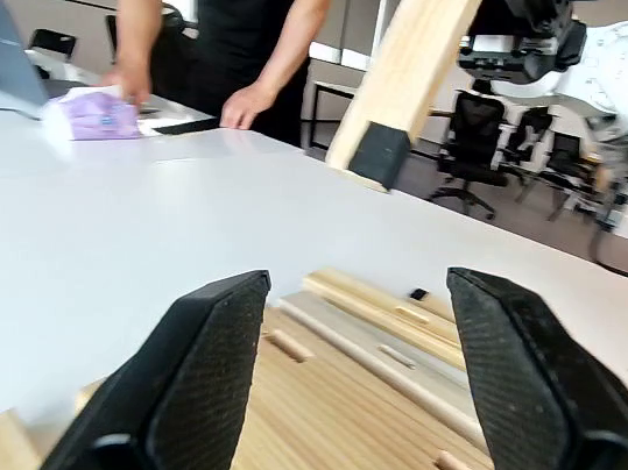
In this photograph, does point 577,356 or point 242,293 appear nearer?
point 577,356

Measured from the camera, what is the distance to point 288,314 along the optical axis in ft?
0.953

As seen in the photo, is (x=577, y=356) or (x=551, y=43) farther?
(x=551, y=43)

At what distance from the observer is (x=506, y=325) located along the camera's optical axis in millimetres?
64

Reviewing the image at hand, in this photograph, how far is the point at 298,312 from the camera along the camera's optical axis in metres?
0.290

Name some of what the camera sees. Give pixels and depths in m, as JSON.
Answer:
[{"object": "board", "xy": [348, 442], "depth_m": 0.187}]

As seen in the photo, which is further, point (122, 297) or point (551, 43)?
point (122, 297)

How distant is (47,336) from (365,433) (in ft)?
0.734

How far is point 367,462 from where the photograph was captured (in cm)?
17.8

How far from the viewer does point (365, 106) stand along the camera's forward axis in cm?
13.6

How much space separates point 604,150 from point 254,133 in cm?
82.7

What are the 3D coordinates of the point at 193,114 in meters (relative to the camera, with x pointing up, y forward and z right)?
(0.325, 1.020, -0.321)

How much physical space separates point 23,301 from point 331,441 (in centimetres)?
25.2

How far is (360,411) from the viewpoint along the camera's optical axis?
206 mm

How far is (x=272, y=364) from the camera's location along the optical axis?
22.9 cm

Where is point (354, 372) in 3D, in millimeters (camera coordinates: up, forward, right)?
(-94, 232, 28)

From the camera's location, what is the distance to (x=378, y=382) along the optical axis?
0.749ft

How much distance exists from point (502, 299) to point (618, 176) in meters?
0.312
